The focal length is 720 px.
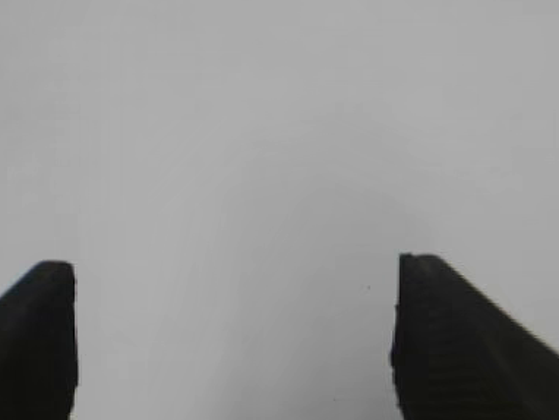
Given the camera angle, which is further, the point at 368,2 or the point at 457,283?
the point at 368,2

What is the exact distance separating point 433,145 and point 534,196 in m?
0.06

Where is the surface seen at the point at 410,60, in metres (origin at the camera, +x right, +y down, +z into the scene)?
(0.079, -0.090, 0.431)

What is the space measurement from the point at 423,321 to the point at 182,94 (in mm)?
329

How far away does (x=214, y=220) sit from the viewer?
374 mm

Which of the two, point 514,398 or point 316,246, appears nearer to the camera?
point 514,398

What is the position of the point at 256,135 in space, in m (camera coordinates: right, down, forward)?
(-0.013, -0.042, 0.402)

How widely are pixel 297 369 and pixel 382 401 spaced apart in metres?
0.04

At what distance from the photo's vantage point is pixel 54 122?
404 mm

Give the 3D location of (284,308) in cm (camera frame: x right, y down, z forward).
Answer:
(0.2, 4.7, 35.0)

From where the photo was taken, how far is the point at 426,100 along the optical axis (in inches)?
16.38

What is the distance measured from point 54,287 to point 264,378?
0.24m

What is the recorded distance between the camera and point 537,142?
40.2cm

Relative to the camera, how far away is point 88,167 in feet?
1.28

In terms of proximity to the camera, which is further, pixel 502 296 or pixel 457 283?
pixel 502 296

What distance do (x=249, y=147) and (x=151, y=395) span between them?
0.14 m

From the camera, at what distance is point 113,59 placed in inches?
16.86

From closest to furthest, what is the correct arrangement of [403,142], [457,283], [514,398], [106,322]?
[514,398] < [457,283] < [106,322] < [403,142]

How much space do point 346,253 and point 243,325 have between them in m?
0.06

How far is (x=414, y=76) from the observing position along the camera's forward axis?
1.394ft

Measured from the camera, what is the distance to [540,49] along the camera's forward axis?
438 mm

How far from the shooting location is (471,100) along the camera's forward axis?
416mm

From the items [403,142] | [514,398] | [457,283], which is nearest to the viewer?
[514,398]
